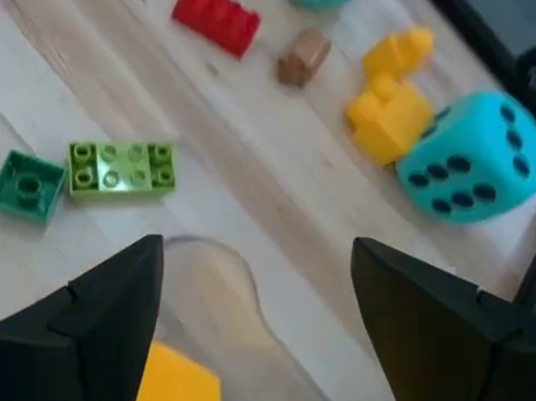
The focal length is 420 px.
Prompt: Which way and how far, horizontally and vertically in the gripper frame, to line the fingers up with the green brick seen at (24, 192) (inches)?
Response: left: 4.6; down: 1.2

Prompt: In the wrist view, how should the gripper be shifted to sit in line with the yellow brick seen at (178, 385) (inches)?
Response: left: 1.2; down: 4.5

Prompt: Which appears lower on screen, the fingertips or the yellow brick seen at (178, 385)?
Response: the yellow brick seen at (178, 385)

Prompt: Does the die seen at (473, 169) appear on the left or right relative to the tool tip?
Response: right

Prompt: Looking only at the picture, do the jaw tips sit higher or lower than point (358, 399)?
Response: higher

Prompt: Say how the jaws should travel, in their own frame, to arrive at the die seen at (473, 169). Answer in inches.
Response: right: 6.9; down: 1.6; forward: 7.5

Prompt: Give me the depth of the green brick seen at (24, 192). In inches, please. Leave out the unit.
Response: 9.0

